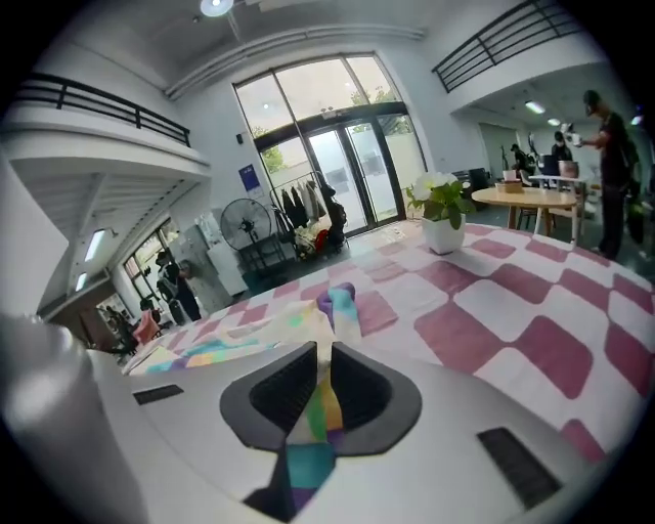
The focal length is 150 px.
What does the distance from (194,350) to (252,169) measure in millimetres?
3224

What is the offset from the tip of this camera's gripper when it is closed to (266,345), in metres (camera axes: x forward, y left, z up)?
(0.084, 0.069, -0.053)

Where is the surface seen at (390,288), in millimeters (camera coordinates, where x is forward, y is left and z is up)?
(226, -104, -32)

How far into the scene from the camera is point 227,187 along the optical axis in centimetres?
254.3

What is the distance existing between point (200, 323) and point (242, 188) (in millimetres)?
3040

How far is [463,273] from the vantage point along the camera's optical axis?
0.183 m

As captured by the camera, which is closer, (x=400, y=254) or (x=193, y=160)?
(x=400, y=254)

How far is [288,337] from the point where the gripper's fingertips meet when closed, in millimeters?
105

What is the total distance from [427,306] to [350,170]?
349.7 cm

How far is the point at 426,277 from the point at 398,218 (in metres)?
3.676

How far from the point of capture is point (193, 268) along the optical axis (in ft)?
8.397

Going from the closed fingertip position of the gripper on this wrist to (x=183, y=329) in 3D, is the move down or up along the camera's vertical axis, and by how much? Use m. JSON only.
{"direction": "down", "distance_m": 0.133}

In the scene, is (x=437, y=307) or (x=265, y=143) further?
(x=265, y=143)

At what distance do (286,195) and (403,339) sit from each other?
296.8 cm

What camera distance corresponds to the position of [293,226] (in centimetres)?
281.4

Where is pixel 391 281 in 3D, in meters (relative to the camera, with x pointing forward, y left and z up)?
(0.239, -0.112, -0.024)

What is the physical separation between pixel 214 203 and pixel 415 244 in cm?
352.7

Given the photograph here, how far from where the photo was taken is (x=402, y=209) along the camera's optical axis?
3.204 metres

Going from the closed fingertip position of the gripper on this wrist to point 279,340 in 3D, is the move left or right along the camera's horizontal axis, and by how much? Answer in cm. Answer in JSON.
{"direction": "left", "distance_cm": 5.1}

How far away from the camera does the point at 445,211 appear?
0.659ft

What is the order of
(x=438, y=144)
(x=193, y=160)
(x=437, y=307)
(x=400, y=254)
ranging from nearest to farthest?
(x=437, y=307), (x=400, y=254), (x=193, y=160), (x=438, y=144)

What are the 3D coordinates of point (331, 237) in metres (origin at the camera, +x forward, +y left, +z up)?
(2.905, -0.157, 0.562)

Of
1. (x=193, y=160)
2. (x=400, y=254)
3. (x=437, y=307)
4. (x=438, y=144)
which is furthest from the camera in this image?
(x=438, y=144)

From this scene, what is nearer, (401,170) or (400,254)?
(400,254)

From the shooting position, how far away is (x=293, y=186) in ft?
8.589

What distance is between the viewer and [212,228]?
97.34 inches

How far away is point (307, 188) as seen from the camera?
2498mm
